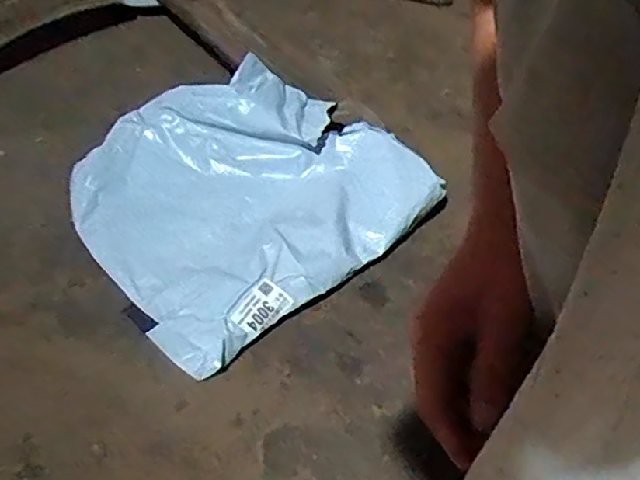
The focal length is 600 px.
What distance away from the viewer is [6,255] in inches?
26.19

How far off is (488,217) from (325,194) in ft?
1.24

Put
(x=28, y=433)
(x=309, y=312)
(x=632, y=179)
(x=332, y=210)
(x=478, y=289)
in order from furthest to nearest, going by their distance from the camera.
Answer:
(x=332, y=210)
(x=309, y=312)
(x=28, y=433)
(x=478, y=289)
(x=632, y=179)

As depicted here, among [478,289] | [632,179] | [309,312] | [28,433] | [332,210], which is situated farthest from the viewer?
[332,210]

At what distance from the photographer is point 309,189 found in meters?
0.72

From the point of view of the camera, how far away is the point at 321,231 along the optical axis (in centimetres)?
66.6

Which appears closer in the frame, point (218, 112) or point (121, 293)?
point (121, 293)

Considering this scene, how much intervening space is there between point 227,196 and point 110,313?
0.19 meters

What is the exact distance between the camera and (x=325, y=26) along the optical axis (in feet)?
3.54

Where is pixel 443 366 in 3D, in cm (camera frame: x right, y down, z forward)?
(6.7, 6.9, 32.5)

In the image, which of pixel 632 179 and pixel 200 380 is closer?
pixel 632 179

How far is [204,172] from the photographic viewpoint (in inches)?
28.91

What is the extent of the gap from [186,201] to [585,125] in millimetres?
587

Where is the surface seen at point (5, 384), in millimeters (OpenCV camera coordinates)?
(-297, 137, 564)

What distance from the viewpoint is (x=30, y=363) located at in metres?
0.59

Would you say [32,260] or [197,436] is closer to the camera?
[197,436]

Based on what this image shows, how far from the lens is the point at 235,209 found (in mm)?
699

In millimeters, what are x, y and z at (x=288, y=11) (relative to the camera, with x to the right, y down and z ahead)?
(-63, -455, 1191)

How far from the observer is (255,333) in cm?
59.0

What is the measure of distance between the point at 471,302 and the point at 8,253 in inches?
21.50

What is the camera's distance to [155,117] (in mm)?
738

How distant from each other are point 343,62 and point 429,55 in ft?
0.53

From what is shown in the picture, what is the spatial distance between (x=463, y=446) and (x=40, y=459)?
14.86 inches
